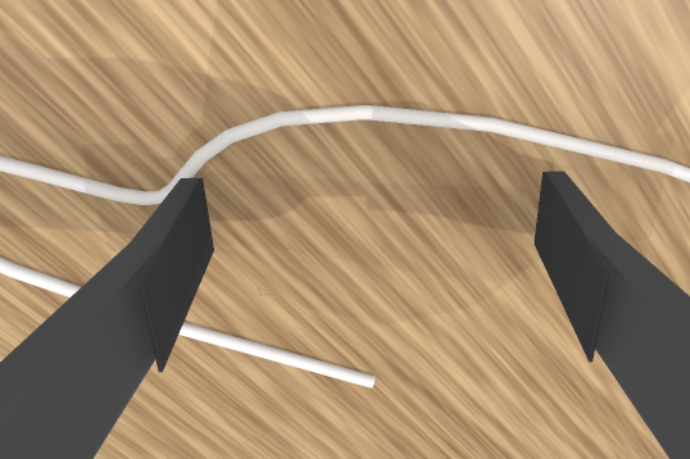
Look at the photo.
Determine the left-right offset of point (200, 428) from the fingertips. left: 0.055 m
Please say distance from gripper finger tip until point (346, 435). 0.087 m
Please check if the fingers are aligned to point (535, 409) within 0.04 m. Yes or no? no
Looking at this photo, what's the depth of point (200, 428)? 0.181 m
